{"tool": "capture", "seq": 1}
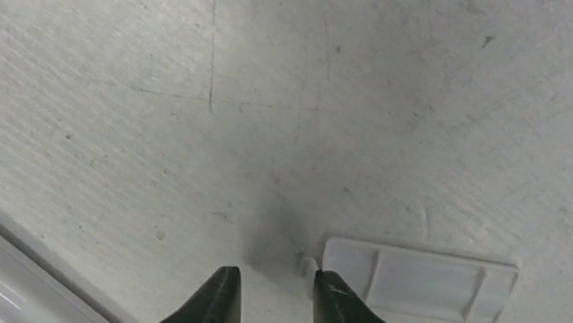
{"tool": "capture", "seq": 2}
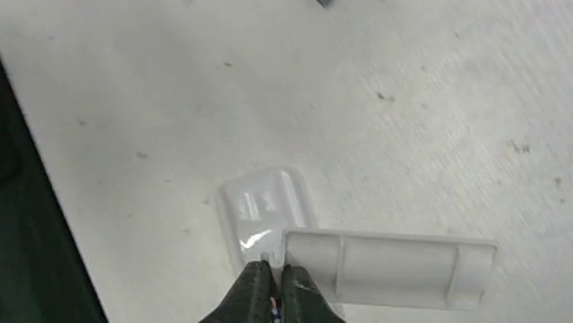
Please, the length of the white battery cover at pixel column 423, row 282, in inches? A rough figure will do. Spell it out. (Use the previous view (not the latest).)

two inches

